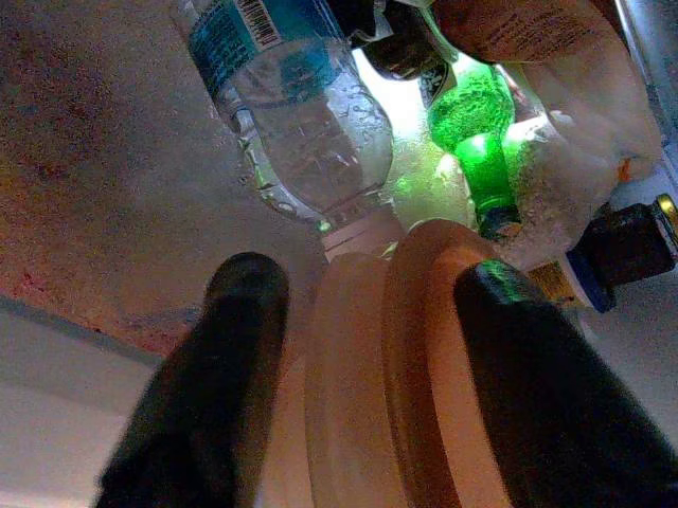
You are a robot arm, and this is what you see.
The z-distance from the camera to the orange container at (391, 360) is 0.086 meters.
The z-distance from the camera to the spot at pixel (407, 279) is 0.100 meters.
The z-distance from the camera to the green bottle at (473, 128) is 0.309 meters.
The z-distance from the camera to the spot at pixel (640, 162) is 0.314 meters.
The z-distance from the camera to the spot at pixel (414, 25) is 0.259 meters.
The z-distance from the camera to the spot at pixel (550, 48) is 0.248 meters.
